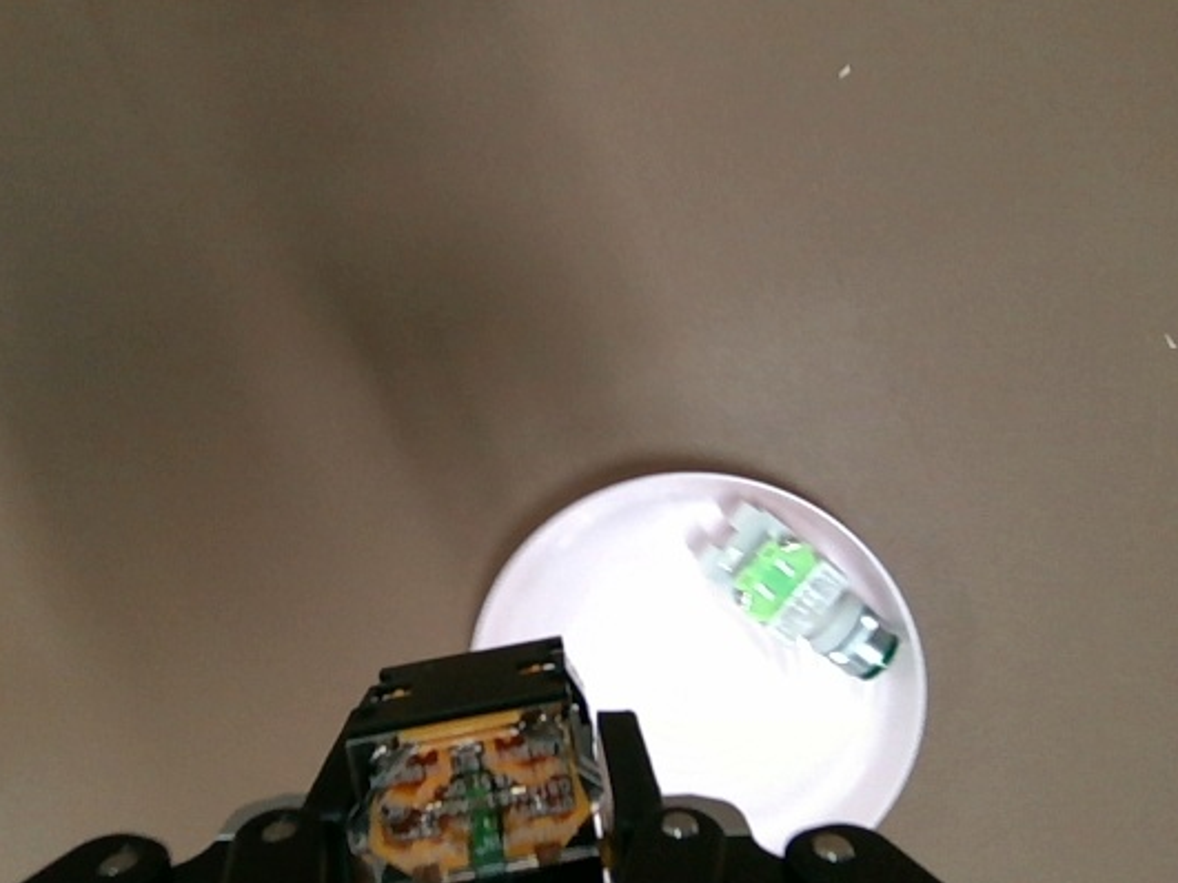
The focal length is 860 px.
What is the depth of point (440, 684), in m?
0.14
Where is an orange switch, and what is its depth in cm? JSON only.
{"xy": [473, 788], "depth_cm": 12.0}
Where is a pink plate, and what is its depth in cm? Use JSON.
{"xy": [668, 648], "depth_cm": 36.6}
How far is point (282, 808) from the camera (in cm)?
12.2
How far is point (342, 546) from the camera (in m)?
0.38
